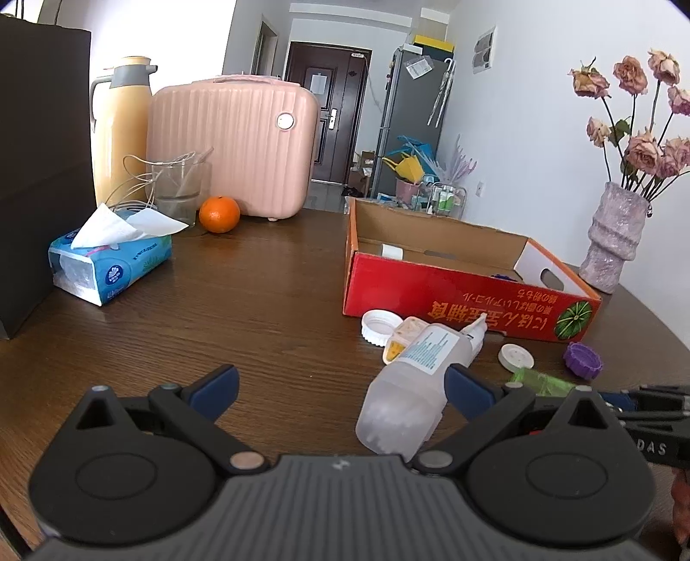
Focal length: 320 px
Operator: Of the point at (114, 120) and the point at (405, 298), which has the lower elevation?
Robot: The point at (405, 298).
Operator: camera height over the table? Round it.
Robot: Around 19 cm.
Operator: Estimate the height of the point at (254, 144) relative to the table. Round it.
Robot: Around 13 cm.
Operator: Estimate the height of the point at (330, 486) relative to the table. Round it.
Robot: Around 13 cm.
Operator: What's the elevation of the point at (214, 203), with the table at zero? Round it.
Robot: Around 4 cm.
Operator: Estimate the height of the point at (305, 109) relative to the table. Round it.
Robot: Around 20 cm.
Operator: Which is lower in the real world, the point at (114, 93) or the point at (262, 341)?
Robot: The point at (262, 341).
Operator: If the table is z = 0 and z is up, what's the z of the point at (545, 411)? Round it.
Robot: Around 13 cm.
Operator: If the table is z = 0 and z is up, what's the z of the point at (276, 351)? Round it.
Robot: Around 0 cm.
